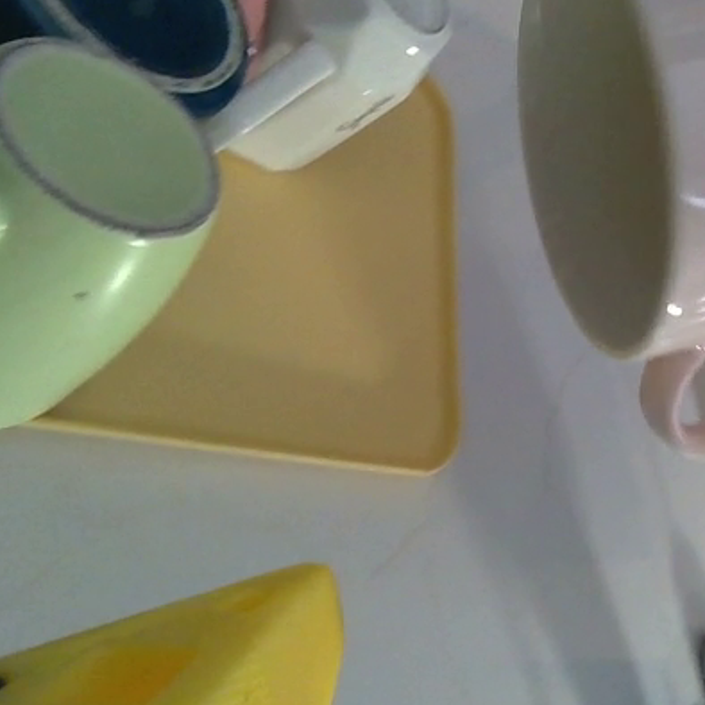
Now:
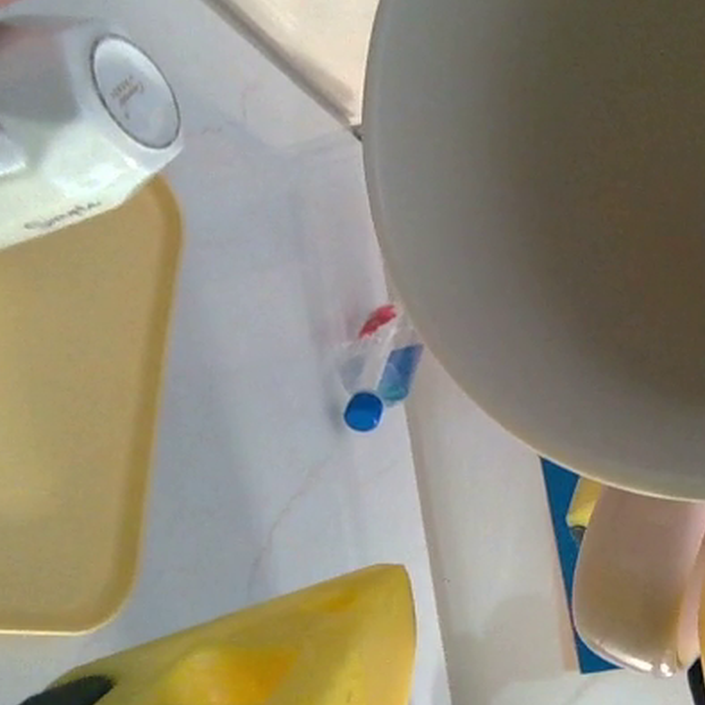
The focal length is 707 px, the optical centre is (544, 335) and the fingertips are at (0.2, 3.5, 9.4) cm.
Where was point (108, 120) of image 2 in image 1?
[391, 13]
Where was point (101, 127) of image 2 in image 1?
[386, 21]
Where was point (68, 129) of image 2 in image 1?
[362, 27]
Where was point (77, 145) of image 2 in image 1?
[370, 42]
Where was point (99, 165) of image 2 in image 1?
[388, 58]
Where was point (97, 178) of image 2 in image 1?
[388, 71]
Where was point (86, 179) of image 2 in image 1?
[380, 74]
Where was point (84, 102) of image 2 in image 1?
out of view
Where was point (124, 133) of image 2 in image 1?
[404, 23]
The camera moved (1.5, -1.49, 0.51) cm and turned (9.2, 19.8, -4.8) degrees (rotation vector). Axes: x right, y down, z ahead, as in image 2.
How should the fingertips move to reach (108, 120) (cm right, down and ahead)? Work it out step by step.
Match in image 1: (391, 13)
Lens distortion: too large to triangulate
Depth ≈ 26.3 cm
Right of the camera ≈ -16.5 cm
Down from the camera ≈ -8.1 cm
From the fingertips = (right, down, depth) − fingertips = (-16.5, -8.1, 26.3) − (0.2, 3.5, 9.4) = (-16.7, -11.6, 16.9) cm
Would the fingertips close on that exact spot? no
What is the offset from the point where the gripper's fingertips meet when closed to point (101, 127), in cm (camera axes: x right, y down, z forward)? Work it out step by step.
Match in image 1: (386, 21)
Lens distortion: too large to triangulate
Depth ≈ 26.1 cm
Right of the camera ≈ -16.6 cm
Down from the camera ≈ -7.8 cm
From the fingertips = (right, down, depth) − fingertips = (-16.6, -7.8, 26.1) − (0.2, 3.5, 9.4) = (-16.8, -11.3, 16.7) cm
Would the fingertips close on that exact spot? no
